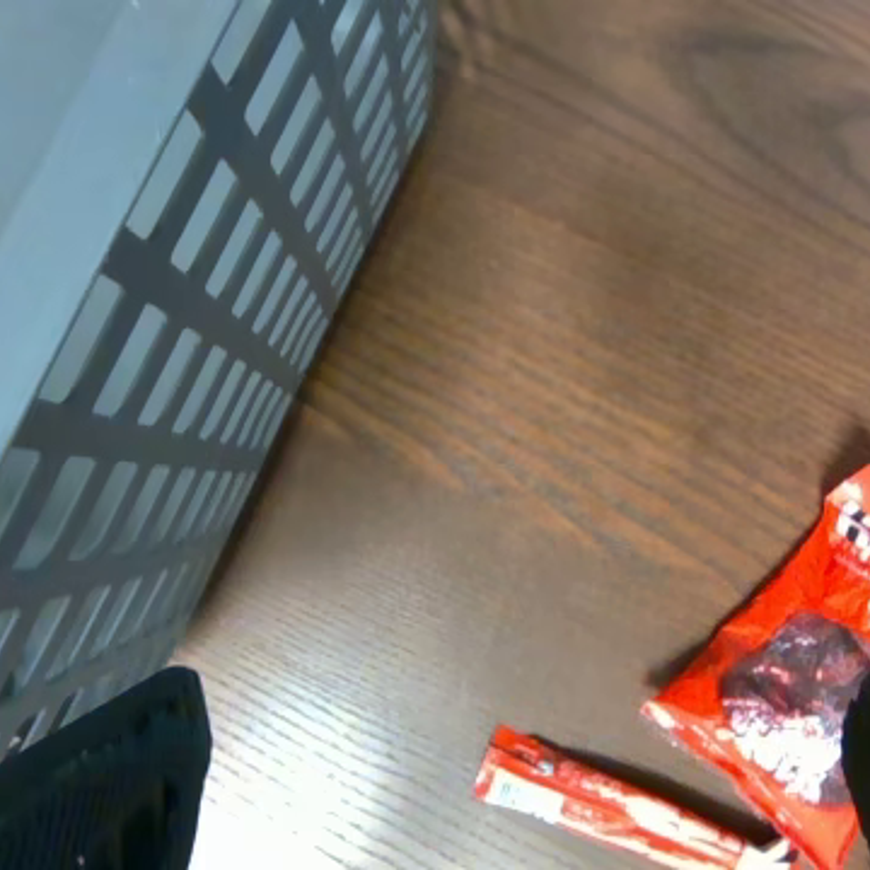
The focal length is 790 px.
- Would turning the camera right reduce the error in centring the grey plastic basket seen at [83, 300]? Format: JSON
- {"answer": "no"}
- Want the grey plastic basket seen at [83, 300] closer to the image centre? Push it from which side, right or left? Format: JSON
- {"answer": "left"}
